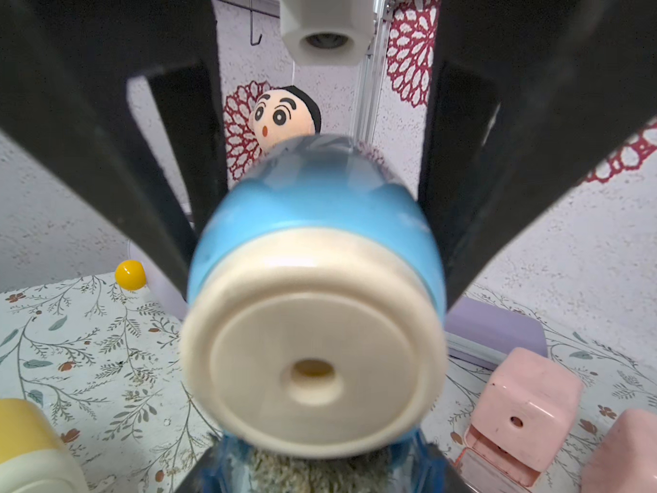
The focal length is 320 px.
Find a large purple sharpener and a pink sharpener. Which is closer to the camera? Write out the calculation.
Large purple sharpener: pixel (485, 330), depth ~ 35.6 cm
Pink sharpener: pixel (524, 415), depth ~ 22.1 cm
Compare the depths: 22.1 < 35.6
Closer: pink sharpener
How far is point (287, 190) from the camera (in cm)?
6.1
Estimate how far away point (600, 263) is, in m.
0.459
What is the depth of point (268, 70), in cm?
53.4
